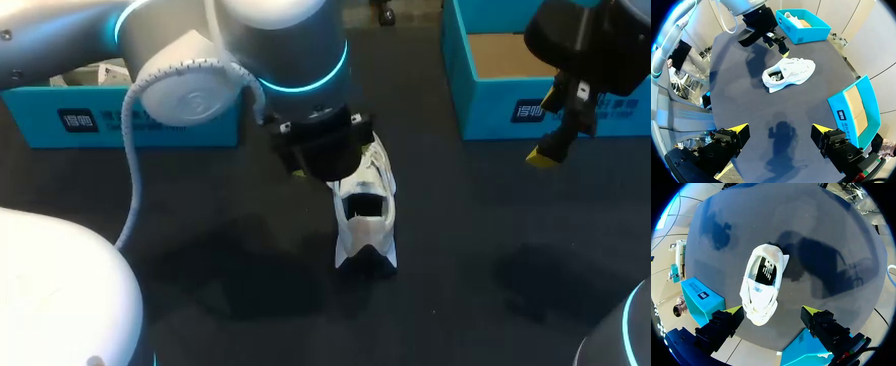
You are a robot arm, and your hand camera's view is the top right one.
Q1. depth of the shoe seen at 789,73
[metres]
A1. 0.334

Q2. Which is farther from the spot the photo was taken from, the point at 845,98 or the point at 834,101?
A2. point at 834,101

Q3. How far do you reckon the point at 845,98 is from the shoe seen at 789,73, in metres?
A3. 0.257

